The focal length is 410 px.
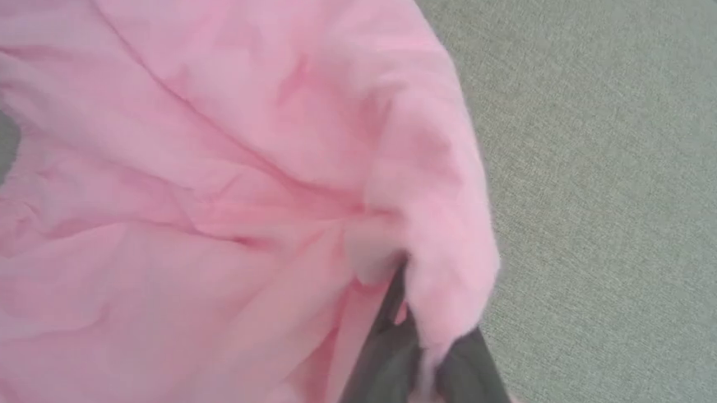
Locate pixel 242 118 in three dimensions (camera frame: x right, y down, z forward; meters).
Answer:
(-0.043, -0.031, 0.163)

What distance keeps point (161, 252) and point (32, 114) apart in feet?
0.230

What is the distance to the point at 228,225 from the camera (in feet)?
0.521

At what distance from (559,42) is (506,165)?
0.087 m

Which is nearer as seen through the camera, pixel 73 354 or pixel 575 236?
pixel 73 354

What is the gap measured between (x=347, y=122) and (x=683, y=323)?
0.223m

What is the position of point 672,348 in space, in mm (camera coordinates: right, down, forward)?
(178, 83, 202)

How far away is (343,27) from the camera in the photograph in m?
0.156

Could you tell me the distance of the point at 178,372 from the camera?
150 millimetres

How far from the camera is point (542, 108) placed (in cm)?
21.2

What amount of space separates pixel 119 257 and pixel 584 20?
0.268m

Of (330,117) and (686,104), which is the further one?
(686,104)

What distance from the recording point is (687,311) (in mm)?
209

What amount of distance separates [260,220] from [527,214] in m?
0.129

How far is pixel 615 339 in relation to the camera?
0.641ft

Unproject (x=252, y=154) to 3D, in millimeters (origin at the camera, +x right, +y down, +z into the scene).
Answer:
(-40, -18, 165)

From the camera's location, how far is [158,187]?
6.33 inches

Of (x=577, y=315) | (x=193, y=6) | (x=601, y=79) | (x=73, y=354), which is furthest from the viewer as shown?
(x=601, y=79)

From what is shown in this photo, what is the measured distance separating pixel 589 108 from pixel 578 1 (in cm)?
7.0

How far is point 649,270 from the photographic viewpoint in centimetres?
20.8

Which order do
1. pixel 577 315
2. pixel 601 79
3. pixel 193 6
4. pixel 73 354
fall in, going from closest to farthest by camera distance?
pixel 73 354 < pixel 193 6 < pixel 577 315 < pixel 601 79

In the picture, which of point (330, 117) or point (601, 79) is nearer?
point (330, 117)

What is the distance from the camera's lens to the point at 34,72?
0.530 ft
